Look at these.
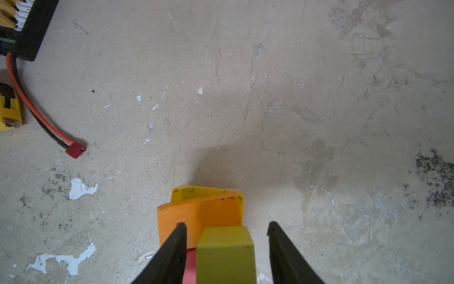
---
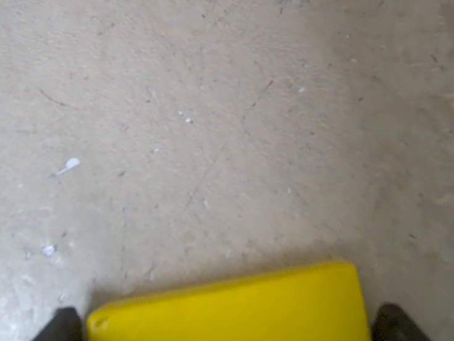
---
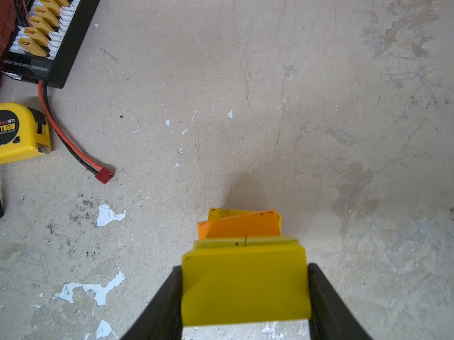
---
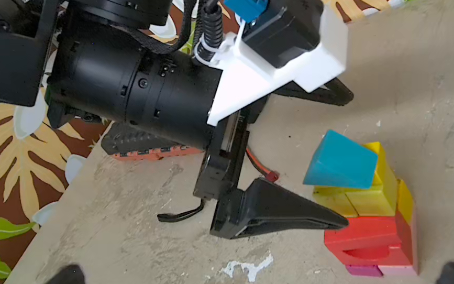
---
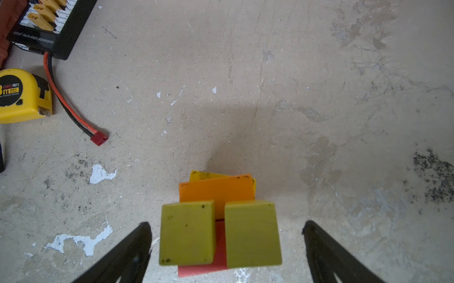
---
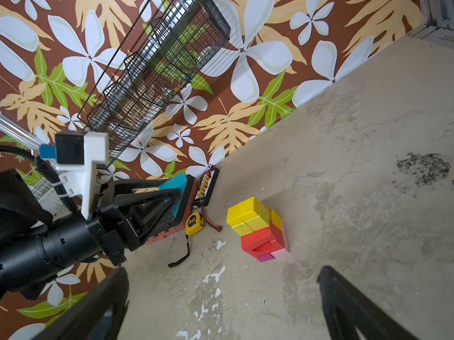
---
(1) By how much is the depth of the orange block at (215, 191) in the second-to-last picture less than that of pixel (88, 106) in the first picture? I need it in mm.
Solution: 61
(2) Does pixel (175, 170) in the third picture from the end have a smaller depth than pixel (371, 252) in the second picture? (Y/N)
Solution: N
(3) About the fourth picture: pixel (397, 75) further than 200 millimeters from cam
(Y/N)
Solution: Y
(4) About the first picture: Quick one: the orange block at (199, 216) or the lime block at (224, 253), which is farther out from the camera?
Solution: orange block
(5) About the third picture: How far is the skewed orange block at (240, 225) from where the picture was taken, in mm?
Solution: 135
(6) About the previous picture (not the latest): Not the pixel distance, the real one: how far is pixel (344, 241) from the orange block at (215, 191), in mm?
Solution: 154
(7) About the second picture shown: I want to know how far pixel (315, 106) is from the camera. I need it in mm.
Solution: 111
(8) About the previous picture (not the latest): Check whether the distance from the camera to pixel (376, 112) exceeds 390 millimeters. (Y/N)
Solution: N
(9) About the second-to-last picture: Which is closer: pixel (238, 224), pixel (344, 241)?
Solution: pixel (238, 224)
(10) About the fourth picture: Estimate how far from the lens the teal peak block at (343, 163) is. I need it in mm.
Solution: 257
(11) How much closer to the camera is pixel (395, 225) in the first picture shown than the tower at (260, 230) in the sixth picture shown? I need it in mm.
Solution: 159
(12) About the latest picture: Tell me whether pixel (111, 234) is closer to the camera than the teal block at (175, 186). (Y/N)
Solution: Y
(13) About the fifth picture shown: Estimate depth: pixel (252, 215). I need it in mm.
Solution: 90
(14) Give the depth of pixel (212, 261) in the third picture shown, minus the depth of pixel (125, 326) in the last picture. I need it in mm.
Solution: -435
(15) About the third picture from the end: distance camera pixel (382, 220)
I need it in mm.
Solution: 276
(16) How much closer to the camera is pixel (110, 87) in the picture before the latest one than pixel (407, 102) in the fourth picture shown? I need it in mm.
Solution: 196
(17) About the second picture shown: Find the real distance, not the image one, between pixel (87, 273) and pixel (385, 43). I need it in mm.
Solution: 97
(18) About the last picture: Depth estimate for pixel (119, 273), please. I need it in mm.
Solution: 89
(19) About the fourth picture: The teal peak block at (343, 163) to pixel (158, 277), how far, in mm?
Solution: 322
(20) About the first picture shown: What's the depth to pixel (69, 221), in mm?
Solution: 166
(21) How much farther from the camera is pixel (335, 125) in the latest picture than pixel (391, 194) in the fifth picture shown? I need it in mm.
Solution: 257
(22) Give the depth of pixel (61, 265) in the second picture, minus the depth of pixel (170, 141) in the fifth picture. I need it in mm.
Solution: -83
